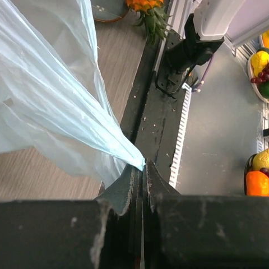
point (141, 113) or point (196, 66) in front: Point (141, 113).
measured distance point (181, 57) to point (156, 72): 6.8 cm.
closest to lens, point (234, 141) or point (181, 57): Point (181, 57).
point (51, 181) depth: 34.1 cm.
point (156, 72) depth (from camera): 52.4 cm.
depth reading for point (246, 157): 67.7 cm.
